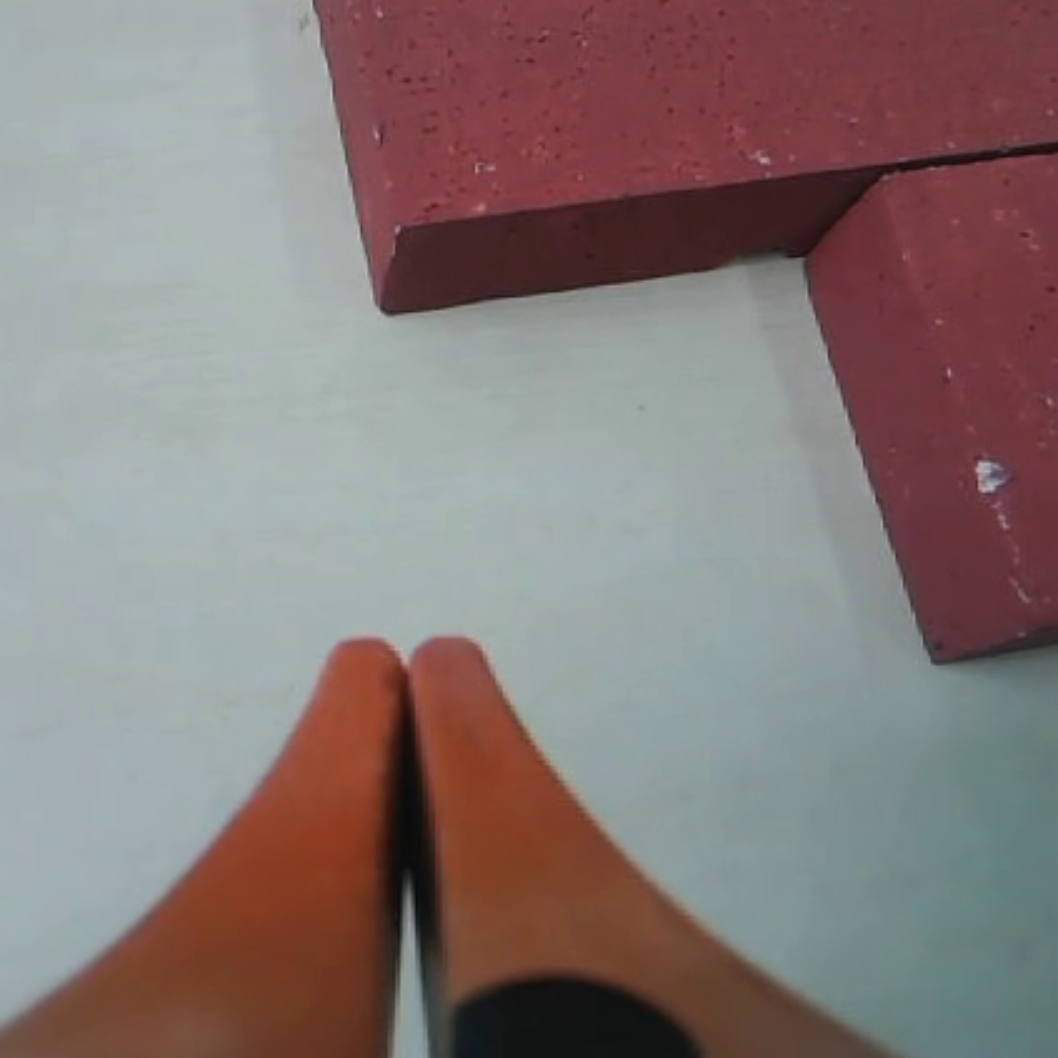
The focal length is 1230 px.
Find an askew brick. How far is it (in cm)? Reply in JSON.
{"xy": [1004, 303], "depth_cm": 30.6}
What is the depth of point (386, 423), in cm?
33.1
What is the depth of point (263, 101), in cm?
36.5
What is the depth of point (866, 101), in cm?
32.5
